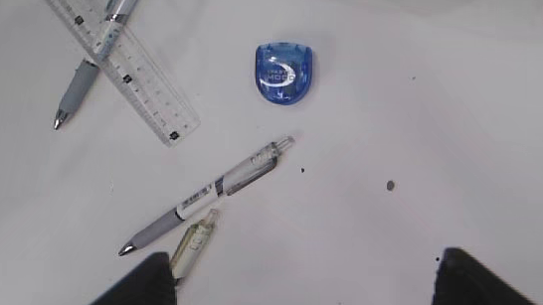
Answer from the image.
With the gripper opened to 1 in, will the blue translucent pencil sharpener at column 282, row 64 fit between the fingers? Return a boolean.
False

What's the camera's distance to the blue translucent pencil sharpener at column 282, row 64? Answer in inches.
About 12.4 in

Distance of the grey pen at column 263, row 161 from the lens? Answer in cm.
About 33.1 cm

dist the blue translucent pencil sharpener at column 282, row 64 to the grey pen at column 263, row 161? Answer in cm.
About 6.7 cm

